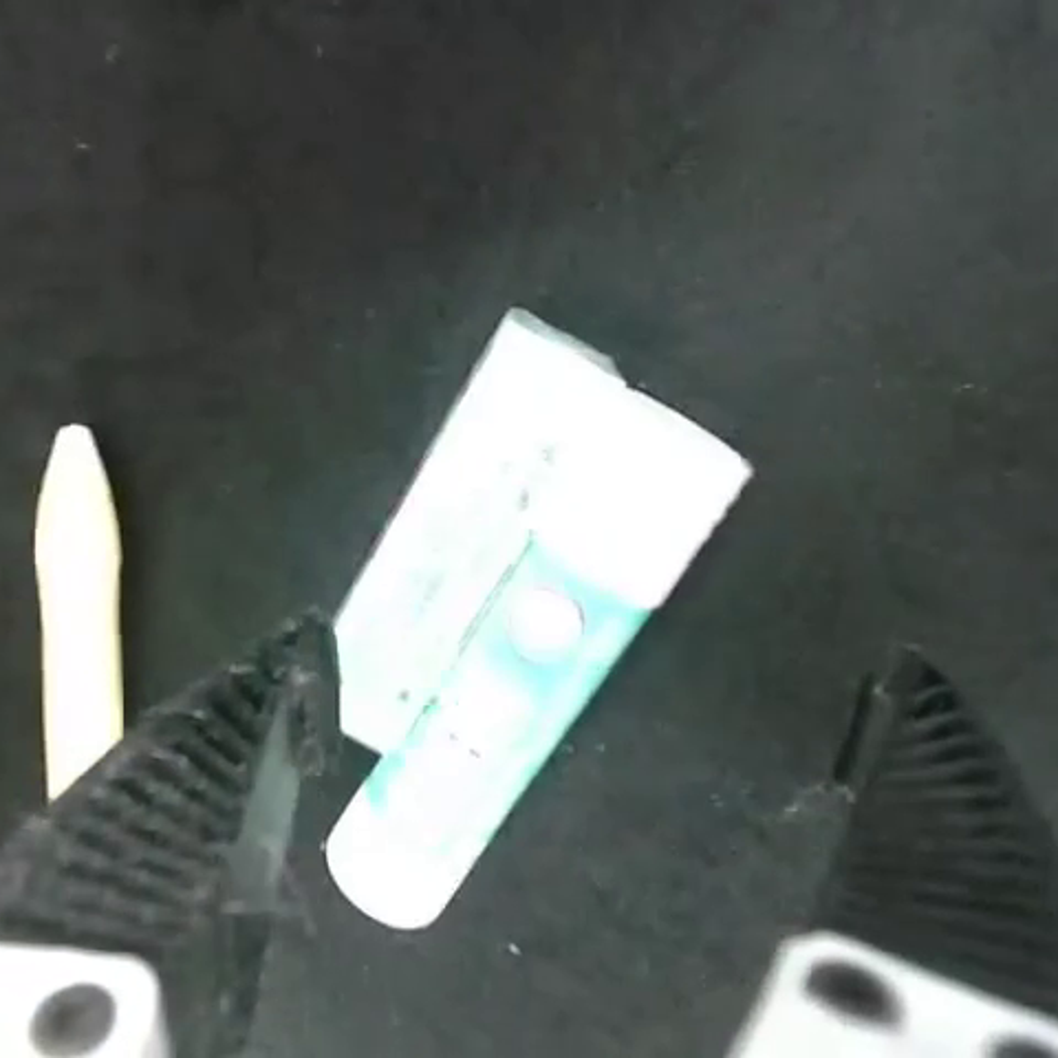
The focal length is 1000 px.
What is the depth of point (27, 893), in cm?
8.6
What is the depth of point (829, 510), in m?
0.14
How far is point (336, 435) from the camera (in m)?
0.14
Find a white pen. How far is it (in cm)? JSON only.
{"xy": [78, 527], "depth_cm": 14.3}
